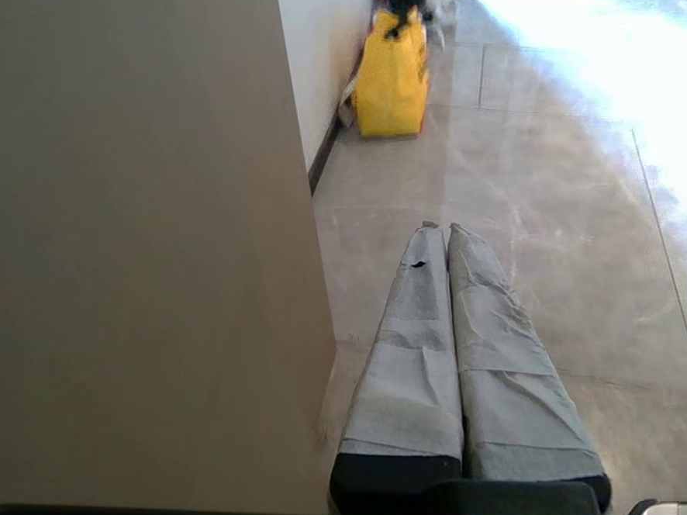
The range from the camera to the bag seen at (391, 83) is 1194 millimetres.
